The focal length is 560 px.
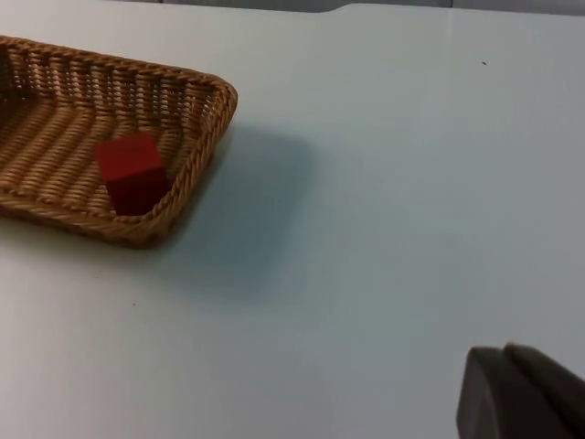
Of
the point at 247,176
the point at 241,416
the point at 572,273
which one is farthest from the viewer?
the point at 247,176

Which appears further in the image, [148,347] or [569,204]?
[569,204]

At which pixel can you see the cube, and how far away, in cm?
(132, 168), 47.9 cm

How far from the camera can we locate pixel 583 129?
22.60 inches

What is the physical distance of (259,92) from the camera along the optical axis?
62.3 cm

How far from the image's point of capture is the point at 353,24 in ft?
2.319

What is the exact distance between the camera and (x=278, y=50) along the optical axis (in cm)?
67.4

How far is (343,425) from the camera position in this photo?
38.8cm

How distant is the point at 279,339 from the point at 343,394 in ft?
0.211

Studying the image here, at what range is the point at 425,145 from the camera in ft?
1.850

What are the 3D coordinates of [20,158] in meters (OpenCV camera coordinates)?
(-0.265, -0.075, 0.550)

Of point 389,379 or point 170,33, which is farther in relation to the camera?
point 170,33

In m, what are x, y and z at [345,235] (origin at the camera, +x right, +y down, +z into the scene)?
(0.048, 0.000, 0.493)

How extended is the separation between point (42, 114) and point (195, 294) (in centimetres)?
28.8

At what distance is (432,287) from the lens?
1.497 feet

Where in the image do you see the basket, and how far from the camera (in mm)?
(215,110), 524 mm

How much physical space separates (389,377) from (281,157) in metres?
0.249

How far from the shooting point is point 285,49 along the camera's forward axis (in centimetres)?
67.5
